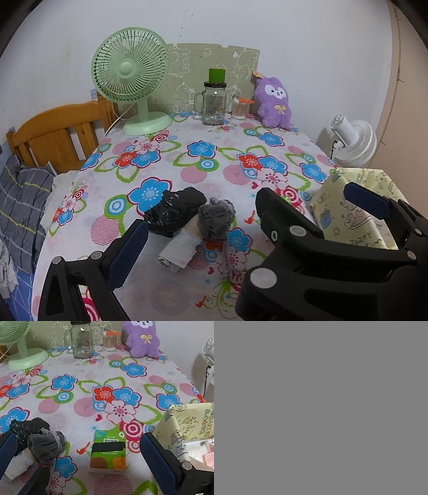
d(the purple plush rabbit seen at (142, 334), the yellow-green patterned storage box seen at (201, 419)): 39.8 cm
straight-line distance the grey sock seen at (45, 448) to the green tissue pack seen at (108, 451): 9.5 cm
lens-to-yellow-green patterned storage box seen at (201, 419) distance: 20.3 cm
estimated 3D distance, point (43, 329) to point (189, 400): 60.7 cm
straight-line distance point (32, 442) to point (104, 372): 30.6 cm
